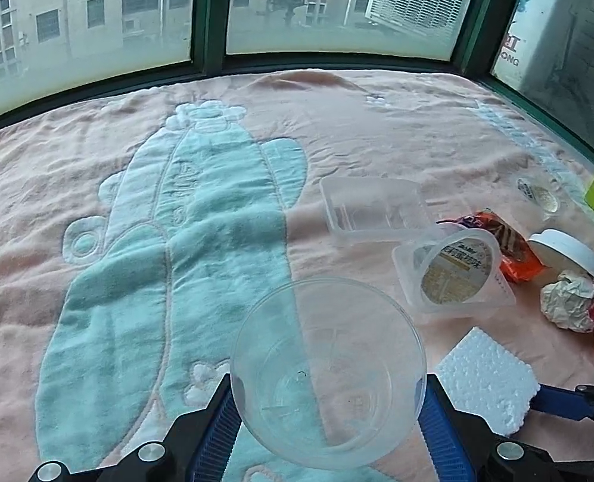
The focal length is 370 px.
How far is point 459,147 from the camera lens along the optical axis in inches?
17.73

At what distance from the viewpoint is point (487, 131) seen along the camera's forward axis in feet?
1.696

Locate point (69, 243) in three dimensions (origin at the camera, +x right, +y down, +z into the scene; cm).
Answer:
(-18.7, -0.4, 26.0)

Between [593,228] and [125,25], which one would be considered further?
[125,25]

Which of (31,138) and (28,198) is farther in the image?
(31,138)

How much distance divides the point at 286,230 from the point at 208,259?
65mm

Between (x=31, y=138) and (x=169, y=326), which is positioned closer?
(x=169, y=326)

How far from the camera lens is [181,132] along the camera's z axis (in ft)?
1.291

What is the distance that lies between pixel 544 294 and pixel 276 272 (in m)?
0.214

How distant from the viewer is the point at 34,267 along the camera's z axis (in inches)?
9.36

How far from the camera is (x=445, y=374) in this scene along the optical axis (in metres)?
0.185

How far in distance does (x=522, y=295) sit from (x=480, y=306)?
57mm

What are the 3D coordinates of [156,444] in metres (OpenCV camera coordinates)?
(-0.036, 0.048, 0.075)

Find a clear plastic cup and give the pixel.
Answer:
[329, 373]

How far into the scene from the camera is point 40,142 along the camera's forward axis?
1.203ft

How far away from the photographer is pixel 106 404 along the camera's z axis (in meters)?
0.176

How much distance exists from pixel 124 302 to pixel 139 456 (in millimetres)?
177

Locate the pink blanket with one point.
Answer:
(1,271)

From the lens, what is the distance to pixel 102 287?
0.232 m
